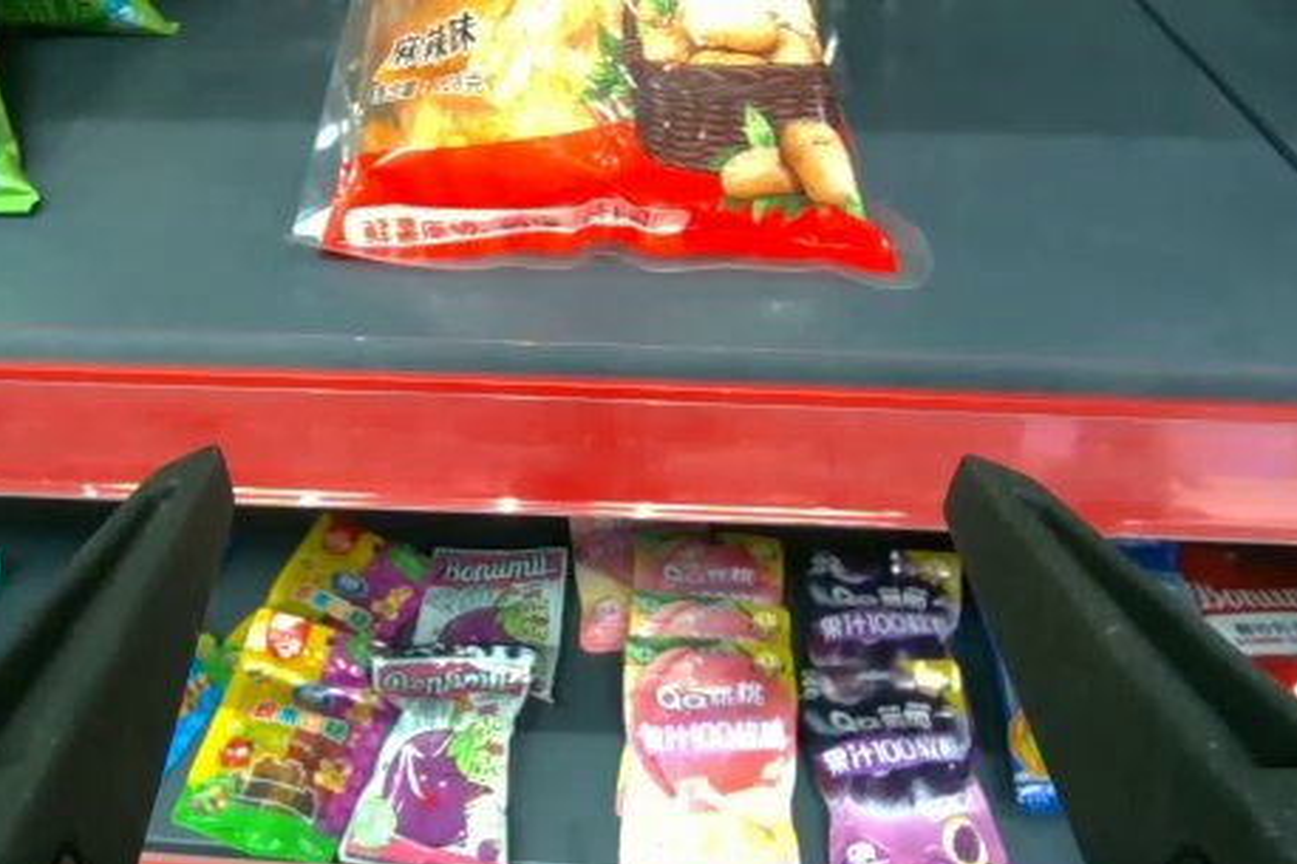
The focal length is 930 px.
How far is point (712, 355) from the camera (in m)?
0.262
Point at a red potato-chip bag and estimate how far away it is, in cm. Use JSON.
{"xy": [547, 128], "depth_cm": 27.5}
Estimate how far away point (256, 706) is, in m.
0.633
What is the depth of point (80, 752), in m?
0.080
